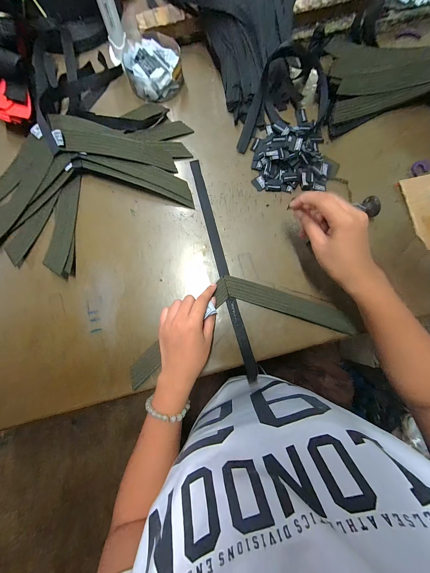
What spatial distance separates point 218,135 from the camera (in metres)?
0.395

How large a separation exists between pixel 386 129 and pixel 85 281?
58.6 centimetres

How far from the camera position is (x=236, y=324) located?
1.124ft

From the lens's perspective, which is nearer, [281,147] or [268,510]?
[268,510]

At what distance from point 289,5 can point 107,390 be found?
2.337 feet

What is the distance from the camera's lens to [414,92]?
1.272 feet

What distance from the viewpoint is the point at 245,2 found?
0.353 metres

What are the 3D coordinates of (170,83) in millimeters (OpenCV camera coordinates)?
(-79, -357, 384)

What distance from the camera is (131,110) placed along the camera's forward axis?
0.395 metres

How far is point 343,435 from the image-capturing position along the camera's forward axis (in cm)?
21.7

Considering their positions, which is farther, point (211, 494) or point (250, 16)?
point (250, 16)

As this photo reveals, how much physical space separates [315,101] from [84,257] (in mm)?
497

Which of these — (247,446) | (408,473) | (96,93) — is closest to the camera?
(408,473)

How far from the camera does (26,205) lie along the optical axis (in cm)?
36.0

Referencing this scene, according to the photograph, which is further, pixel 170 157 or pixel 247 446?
pixel 170 157

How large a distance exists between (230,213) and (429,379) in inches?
13.90

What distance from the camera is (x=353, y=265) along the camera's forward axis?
10.12 inches

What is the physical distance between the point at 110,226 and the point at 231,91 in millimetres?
317

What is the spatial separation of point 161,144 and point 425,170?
0.462 meters

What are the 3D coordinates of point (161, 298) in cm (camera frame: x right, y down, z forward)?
(-8.7, 1.9, 35.4)

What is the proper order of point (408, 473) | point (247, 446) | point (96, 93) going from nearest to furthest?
point (408, 473), point (247, 446), point (96, 93)

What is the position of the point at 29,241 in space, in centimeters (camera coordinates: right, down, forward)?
(-30.0, -7.2, 35.5)

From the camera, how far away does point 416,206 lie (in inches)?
14.47
